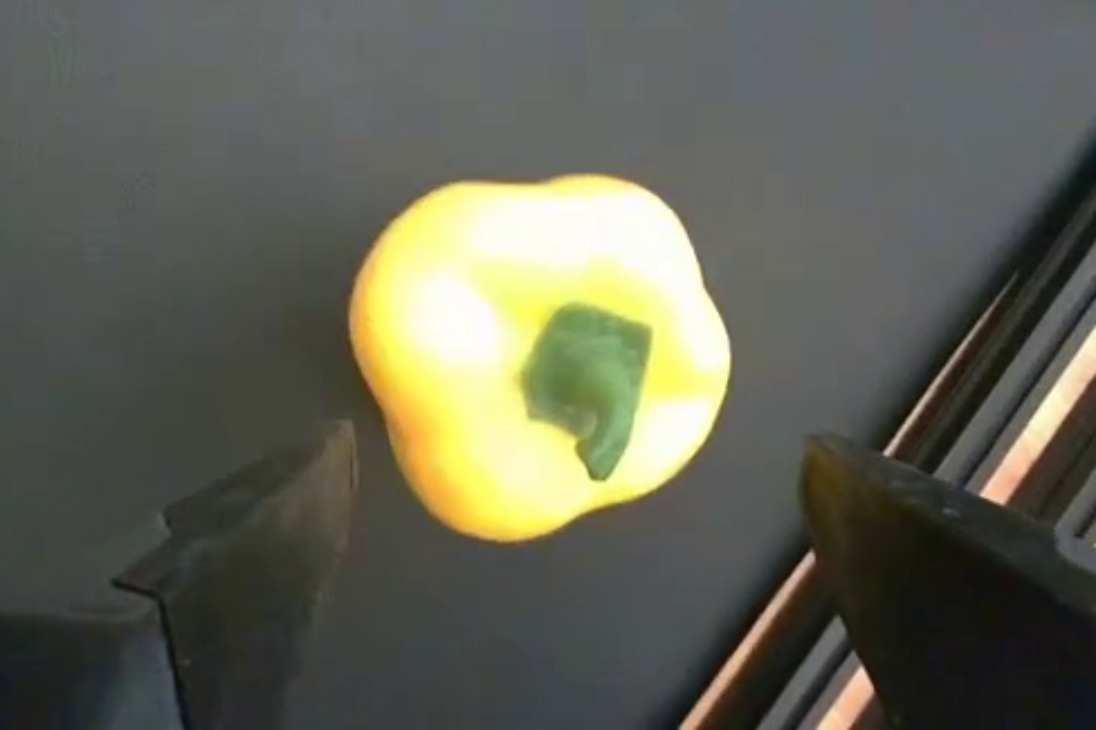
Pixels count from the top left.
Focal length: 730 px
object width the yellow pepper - 0.067 metres
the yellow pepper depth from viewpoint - 0.134 metres
